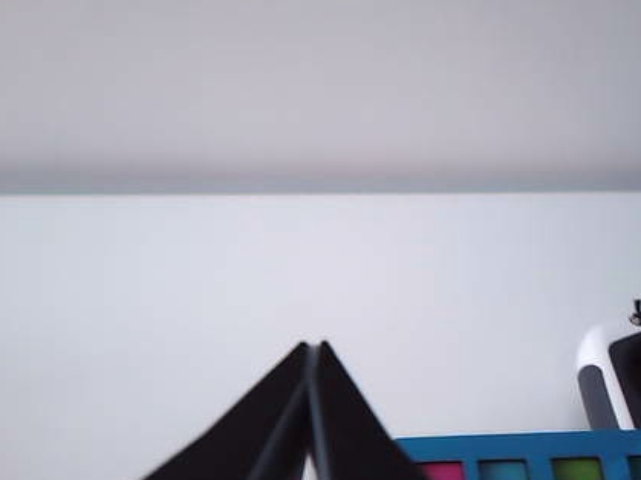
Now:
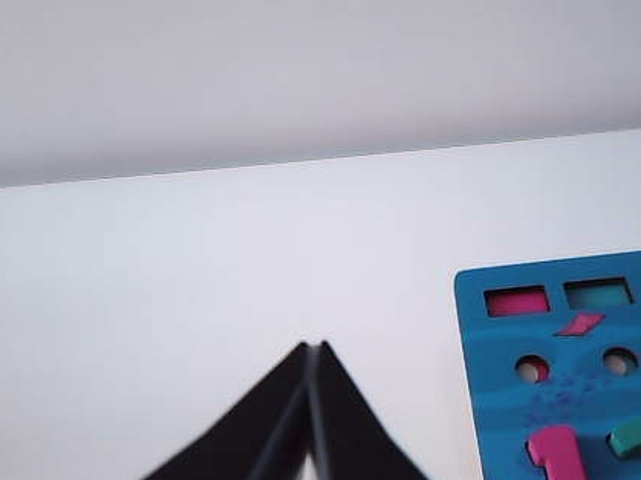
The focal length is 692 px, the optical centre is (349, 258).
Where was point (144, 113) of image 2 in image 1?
[89, 139]
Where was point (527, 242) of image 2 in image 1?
[451, 336]
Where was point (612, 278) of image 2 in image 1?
[516, 459]
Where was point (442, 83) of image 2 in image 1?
[388, 138]
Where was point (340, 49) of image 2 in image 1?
[292, 101]
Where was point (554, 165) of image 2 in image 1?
[483, 238]
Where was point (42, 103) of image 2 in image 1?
out of view
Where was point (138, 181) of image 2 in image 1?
[83, 206]
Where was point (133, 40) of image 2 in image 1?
[80, 74]
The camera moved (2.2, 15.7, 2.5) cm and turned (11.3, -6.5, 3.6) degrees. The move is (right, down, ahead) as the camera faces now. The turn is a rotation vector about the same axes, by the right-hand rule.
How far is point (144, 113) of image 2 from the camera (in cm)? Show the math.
In image 1: (89, 139)
Lens distortion: small
Without the rotation = (89, 139) rotated by (-11.3, 6.5, -3.6) degrees = (176, 292)
Parallax in y = 292 - 113 = 179 px
Pixels from centre = 292 - 258 = 34 px
Depth = (focal length * move down - pixels from centre * move ahead) / parallax = (692 * 15.7 - 34 * 2.5) / 179 = (10864.4 - 85) / 179 = 10779.4 / 179 = 60.2 cm
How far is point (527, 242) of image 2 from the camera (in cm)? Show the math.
In image 1: (451, 336)
Lens distortion: small
Without the rotation = (451, 336) rotated by (-11.3, 6.5, -3.6) degrees = (549, 473)
Parallax in y = 473 - 242 = 231 px
Pixels from centre = 473 - 258 = 215 px
Depth = (focal length * move down - pixels from centre * move ahead) / parallax = (692 * 15.7 - 215 * 2.5) / 231 = (10864.4 - 537.5) / 231 = 10326.9 / 231 = 44.7 cm
